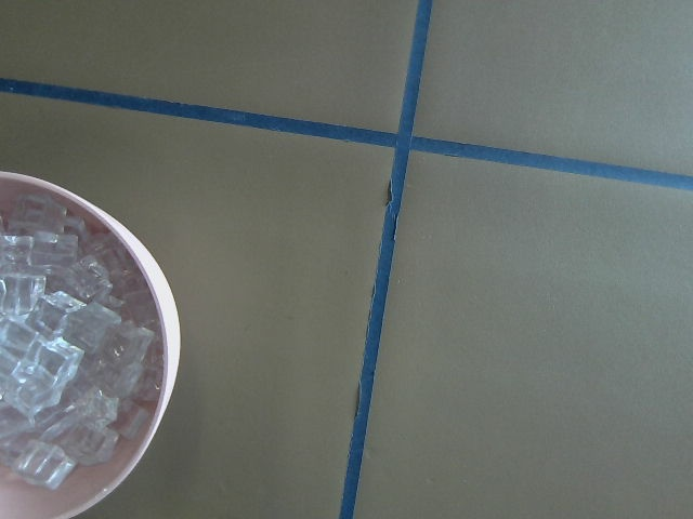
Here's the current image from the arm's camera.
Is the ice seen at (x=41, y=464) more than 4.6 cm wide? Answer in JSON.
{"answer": false}
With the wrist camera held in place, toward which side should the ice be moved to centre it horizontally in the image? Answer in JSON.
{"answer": "right"}
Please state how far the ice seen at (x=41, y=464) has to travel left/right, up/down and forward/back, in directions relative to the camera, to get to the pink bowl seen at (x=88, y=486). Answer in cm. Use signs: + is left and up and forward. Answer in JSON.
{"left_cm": -3.4, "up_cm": -0.9, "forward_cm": -1.0}
